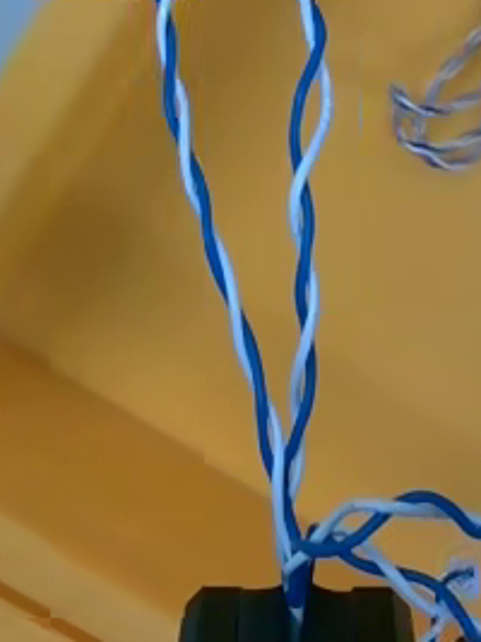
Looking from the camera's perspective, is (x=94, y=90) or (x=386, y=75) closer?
(x=94, y=90)

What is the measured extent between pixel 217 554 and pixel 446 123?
0.13 m

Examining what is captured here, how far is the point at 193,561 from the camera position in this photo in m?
0.26

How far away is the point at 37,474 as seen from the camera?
24.8 cm

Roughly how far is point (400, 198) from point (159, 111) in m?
0.07

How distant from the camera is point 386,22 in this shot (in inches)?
9.66

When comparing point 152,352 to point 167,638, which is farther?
point 152,352

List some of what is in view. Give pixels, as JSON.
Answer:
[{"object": "blue-and-white cable", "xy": [309, 205]}]

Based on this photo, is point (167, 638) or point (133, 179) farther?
point (133, 179)

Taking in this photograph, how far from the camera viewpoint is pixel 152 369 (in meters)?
0.28

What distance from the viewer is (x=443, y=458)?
291mm

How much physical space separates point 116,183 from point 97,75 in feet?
0.23

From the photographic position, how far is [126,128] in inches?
10.22

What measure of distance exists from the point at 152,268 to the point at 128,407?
0.04 m

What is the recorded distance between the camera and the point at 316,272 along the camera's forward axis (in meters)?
0.27

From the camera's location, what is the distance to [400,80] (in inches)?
9.87

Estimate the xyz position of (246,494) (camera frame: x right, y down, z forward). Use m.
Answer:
(0.002, 0.050, 0.297)

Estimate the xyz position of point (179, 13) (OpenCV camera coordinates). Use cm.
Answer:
(-1.7, -8.2, 24.6)
